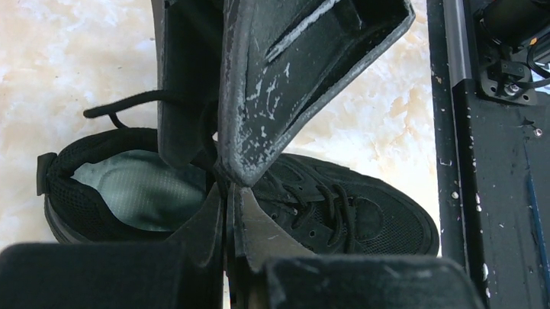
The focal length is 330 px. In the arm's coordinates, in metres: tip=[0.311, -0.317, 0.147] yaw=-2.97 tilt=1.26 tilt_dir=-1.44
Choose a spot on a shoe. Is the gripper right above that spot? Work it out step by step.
Shoe: at (342, 211)
Spot straight below the gripper: (231, 189)
Error right in the picture ≈ 0.080 m
Error up in the picture ≈ 0.002 m
Picture right, in the arm's axes = (cos(yaw), sin(yaw)) = (cos(-2.97), sin(-2.97)) = (-0.985, -0.171)
Picture up, in the arm's axes = (-sin(yaw), cos(yaw)) = (0.171, -0.985)
Move = error right × picture right + error up × picture up = 0.080 × (-0.985, -0.171) + 0.002 × (0.171, -0.985) = (-0.078, -0.016) m
Goal = tip + move = (0.311, -0.317) + (-0.078, -0.016) = (0.233, -0.333) m
Distance to move = √((-0.078)² + (-0.016)²) = 0.080 m
Lined up (within 0.02 m)? 0.080 ≥ 0.02, so no
